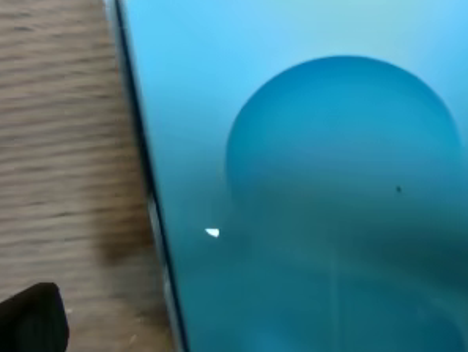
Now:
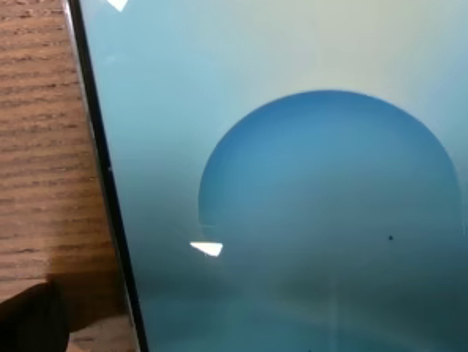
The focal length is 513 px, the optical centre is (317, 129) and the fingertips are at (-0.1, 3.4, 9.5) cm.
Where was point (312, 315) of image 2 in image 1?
[324, 262]
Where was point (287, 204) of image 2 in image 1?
[306, 162]
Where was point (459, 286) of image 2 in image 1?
[461, 234]
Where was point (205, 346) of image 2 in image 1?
[232, 293]
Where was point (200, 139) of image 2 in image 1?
[227, 104]
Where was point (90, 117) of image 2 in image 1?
[128, 88]
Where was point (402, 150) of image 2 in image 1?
[408, 109]
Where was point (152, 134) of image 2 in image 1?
[184, 101]
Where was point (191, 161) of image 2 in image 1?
[219, 125]
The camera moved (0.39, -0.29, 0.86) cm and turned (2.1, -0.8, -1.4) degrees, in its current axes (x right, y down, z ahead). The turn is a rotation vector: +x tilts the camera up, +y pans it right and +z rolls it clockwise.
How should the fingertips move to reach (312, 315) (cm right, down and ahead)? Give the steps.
In image 1: (324, 262)
Lens distortion: small
Corrected for the turn = (324, 262) rotated by (-2.1, 0.8, 1.4) degrees = (328, 283)
Shift in y = 283 - 315 = -32 px
Pixels from centre = 283 - 129 = 154 px
Depth = (focal length * move down - pixels from centre * move ahead) / shift = (513 * (-0.29) - 154 * 0.86) / (-32) = (-148.77 - 132.44) / (-32) = -281.21 / (-32) = 8.8 cm
Right of the camera = (x - centre x) * depth / focal length = (312 - 317) * 8.8 / 513 = -0.1 cm
Down from the camera = (y - centre y) * depth / focal length = (315 - 129) * 8.8 / 513 = 3.2 cm
From the fingertips = (right, down, depth) - fingertips = (-0.1, 3.2, 8.8) - (-0.1, 3.4, 9.5) = (0.0, -0.2, -0.7) cm
Would the fingertips close on that exact spot? yes
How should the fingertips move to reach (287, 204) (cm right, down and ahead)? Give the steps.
In image 1: (306, 162)
Lens distortion: small
Corrected for the turn = (306, 162) rotated by (-2.1, 0.8, 1.4) degrees = (312, 181)
Shift in x = 312 - 287 = 25 px
Pixels from centre = 312 - 317 = -5 px
Depth = (focal length * move right - pixels from centre * move ahead) / shift = (513 * 0.39 - (-5) * 0.86) / 25 = (200.07 - (-4.3)) / 25 = 204.37 / 25 = 8.2 cm
Right of the camera = (x - centre x) * depth / focal length = (287 - 317) * 8.2 / 513 = -0.5 cm
Down from the camera = (y - centre y) * depth / focal length = (204 - 129) * 8.2 / 513 = 1.2 cm
From the fingertips = (right, down, depth) - fingertips = (-0.5, 1.2, 8.2) - (-0.1, 3.4, 9.5) = (-0.4, -2.2, -1.3) cm
Would the fingertips close on that exact spot? no
